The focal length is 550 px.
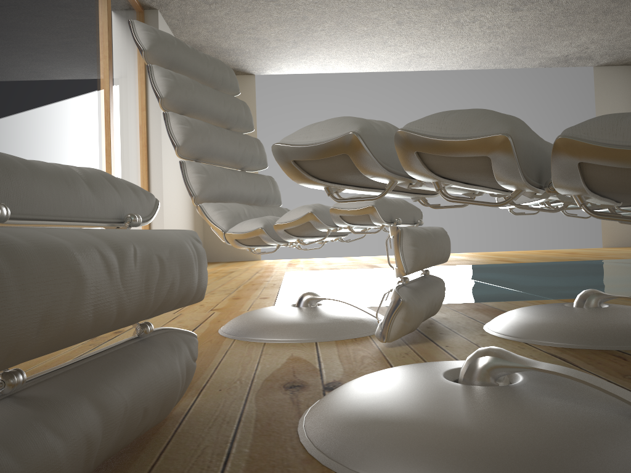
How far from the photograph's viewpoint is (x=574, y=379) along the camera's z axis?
0.72 metres

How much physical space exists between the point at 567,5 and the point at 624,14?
0.77 metres

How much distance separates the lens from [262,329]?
1526 millimetres

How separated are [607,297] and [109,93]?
11.9ft

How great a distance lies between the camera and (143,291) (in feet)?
2.11

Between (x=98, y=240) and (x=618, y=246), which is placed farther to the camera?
(x=618, y=246)

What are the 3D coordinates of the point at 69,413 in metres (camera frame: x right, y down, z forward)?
(-0.25, 0.19, 0.55)

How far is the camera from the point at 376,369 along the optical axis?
1.14 m

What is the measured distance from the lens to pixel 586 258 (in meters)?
4.96

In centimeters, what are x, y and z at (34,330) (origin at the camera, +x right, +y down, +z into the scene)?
(-23, 9, 45)

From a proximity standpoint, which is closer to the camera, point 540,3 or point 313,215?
point 313,215

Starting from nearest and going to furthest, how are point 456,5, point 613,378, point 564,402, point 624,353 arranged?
point 564,402
point 613,378
point 624,353
point 456,5

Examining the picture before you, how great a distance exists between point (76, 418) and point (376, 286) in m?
2.51

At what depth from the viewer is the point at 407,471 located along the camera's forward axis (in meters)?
0.61

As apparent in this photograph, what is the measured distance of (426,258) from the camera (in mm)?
1403

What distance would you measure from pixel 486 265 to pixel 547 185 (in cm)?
397

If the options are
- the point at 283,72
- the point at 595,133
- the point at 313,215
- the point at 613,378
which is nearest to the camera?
the point at 595,133

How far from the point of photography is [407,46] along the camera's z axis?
6.33 m

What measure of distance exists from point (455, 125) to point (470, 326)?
3.89ft

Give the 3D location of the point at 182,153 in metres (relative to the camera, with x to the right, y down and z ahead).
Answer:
(-0.40, -0.20, 1.64)

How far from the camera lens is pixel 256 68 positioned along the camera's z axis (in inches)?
274

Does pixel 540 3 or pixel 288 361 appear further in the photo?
pixel 540 3

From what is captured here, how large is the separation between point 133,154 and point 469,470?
4.49 meters
